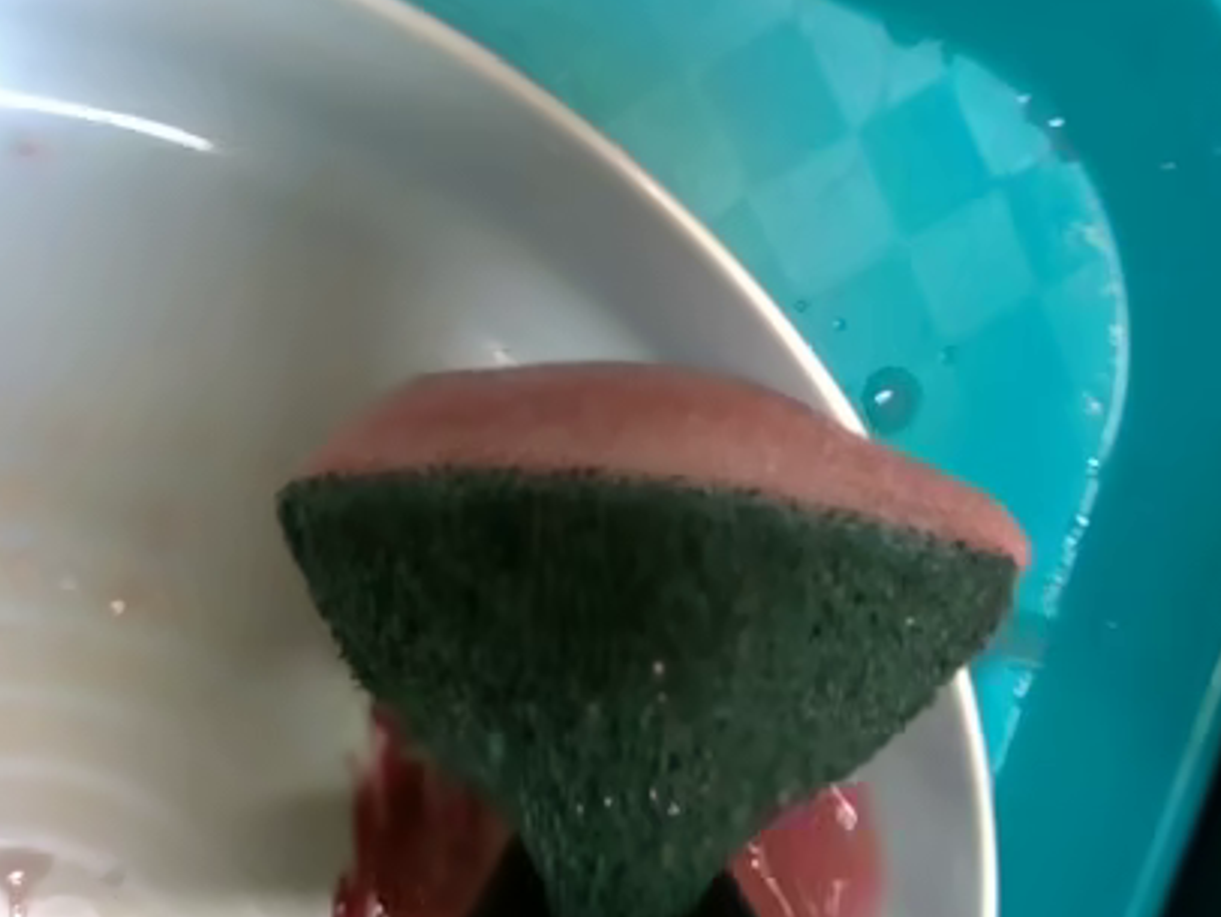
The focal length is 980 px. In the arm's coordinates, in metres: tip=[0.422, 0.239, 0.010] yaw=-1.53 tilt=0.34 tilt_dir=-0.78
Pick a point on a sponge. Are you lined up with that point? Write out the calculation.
Sponge: at (648, 626)
Where the gripper would land: (605, 859)
Error right in the image ≈ -0.003 m
Error up in the image ≈ 0.031 m
Image right, in the arm's axes = (cos(yaw), sin(yaw)) = (cos(-1.53), sin(-1.53)) = (0.041, -0.999)
Image up, in the arm's axes = (-sin(yaw), cos(yaw)) = (0.999, 0.041)
Move = error right × image right + error up × image up = -0.003 × (0.041, -0.999) + 0.031 × (0.999, 0.041) = (0.031, 0.004) m
Target = tip + move = (0.422, 0.239) + (0.031, 0.004) = (0.453, 0.243) m
Length of the move = √(0.031² + 0.004²) = 0.031 m
Lined up (within 0.02 m)? 0.031 ≥ 0.02, so no
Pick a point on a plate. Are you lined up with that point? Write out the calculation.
Plate: at (13, 416)
Where the gripper would land: (605, 859)
Error right in the image ≈ -0.050 m
Error up in the image ≈ 0.043 m
Image right, in the arm's axes = (cos(yaw), sin(yaw)) = (cos(-1.53), sin(-1.53)) = (0.041, -0.999)
Image up, in the arm's axes = (-sin(yaw), cos(yaw)) = (0.999, 0.041)
Move = error right × image right + error up × image up = -0.050 × (0.041, -0.999) + 0.043 × (0.999, 0.041) = (0.041, 0.052) m
Target = tip + move = (0.422, 0.239) + (0.041, 0.052) = (0.463, 0.291) m
Length of the move = √(0.041² + 0.052²) = 0.066 m
Lined up (within 0.02 m)? 0.066 ≥ 0.02, so no
